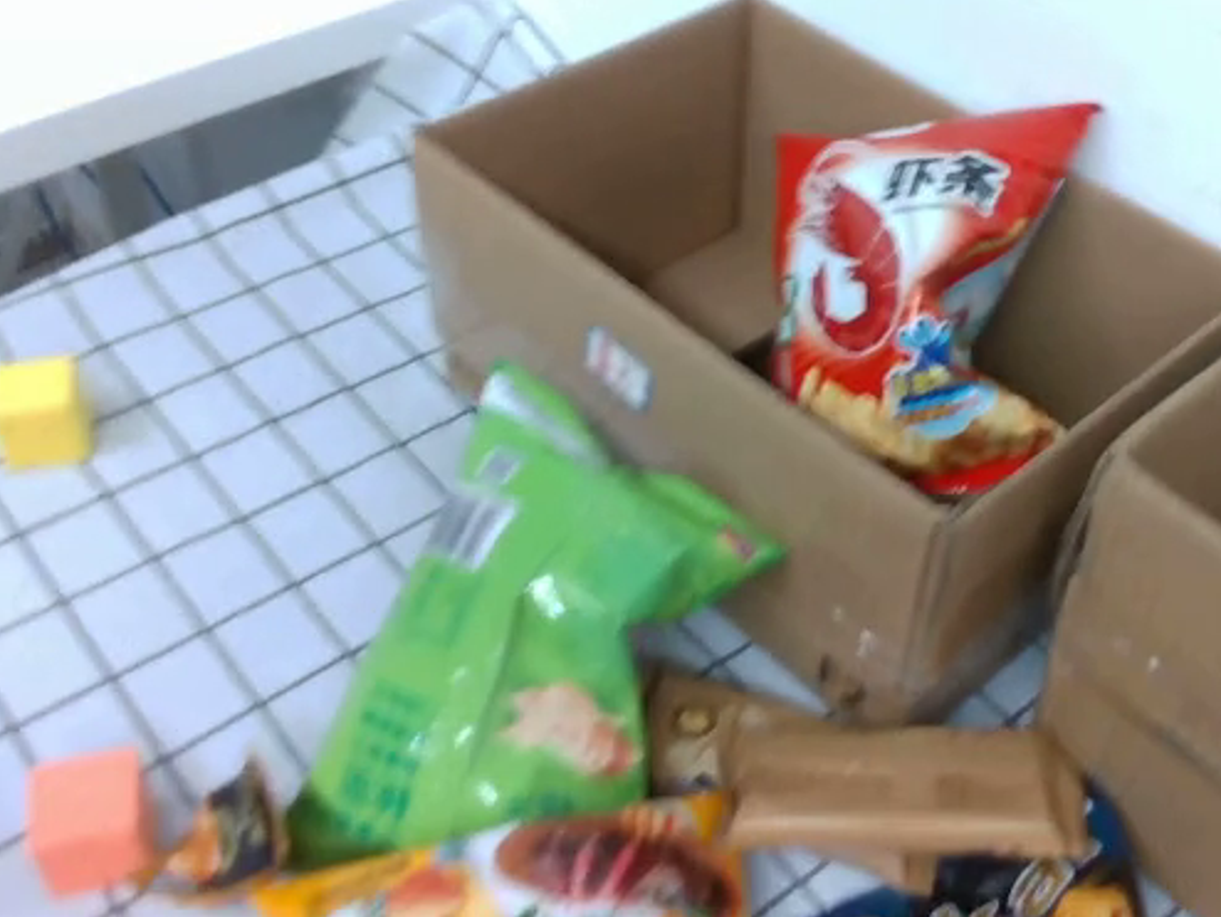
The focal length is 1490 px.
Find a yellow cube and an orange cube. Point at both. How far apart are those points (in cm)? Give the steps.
Yellow cube: pixel (35, 414), depth ≈ 66.0 cm
Orange cube: pixel (87, 819), depth ≈ 51.8 cm
Gap in the image plane ≈ 16.0 cm
Depth gap = 66.0 − 51.8 = 14.2 cm
Total distance = √(gap in the image plane² + depth gap²) = √(16.0² + 14.2²) = 21.4 cm
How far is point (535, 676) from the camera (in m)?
0.515
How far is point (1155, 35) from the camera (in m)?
0.617
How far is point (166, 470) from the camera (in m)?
0.677
